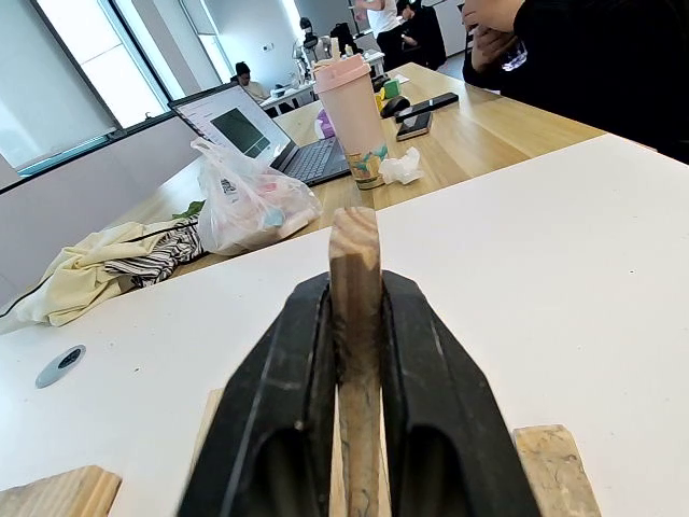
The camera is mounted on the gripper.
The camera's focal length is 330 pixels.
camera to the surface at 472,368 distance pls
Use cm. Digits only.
6.2

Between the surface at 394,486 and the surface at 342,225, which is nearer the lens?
surface at 394,486

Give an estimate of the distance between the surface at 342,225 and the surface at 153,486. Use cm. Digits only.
24.0

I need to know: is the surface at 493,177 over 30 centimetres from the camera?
yes

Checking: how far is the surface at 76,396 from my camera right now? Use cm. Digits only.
33.1

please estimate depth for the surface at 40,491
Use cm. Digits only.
21.6

